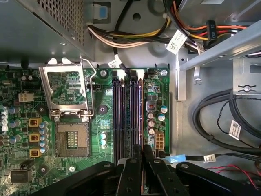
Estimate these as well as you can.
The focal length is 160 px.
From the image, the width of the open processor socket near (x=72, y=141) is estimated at 4 cm.
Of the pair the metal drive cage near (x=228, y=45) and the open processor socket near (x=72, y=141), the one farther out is the open processor socket.
